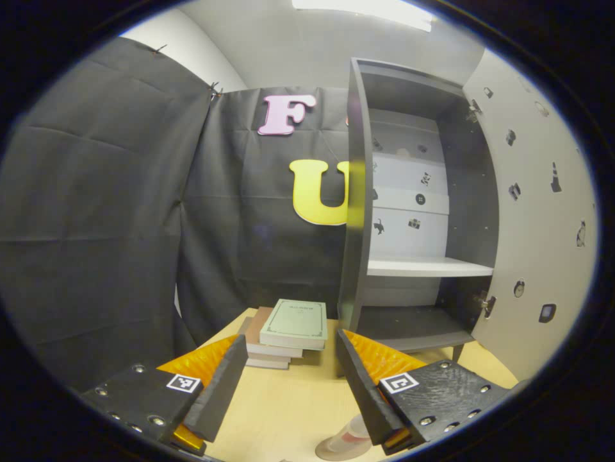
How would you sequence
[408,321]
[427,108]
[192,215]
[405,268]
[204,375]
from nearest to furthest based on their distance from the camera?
[204,375] < [405,268] < [408,321] < [427,108] < [192,215]

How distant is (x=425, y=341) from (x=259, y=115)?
1274 millimetres

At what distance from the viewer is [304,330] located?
48.3 centimetres

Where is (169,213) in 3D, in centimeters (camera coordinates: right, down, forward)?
(-62.9, -9.1, 78.2)

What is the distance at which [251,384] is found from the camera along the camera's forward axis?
34.3 centimetres

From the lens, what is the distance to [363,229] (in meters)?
0.379

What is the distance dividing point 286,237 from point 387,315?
544 millimetres

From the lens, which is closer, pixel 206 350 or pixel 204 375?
pixel 204 375

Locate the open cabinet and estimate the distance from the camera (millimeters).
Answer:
(414,212), 649 millimeters

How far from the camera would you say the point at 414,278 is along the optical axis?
60.0 cm

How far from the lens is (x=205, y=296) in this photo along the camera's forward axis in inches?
34.37

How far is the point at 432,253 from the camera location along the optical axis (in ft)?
2.101

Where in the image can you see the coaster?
(341, 450)

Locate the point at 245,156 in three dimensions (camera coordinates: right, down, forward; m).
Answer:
(-0.300, -0.418, 0.911)

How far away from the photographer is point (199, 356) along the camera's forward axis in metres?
0.094

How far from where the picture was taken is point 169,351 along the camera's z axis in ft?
2.146

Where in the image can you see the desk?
(286, 410)

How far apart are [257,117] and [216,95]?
40.6cm

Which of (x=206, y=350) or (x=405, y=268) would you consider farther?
(x=405, y=268)

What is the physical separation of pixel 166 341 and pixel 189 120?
51.04 inches
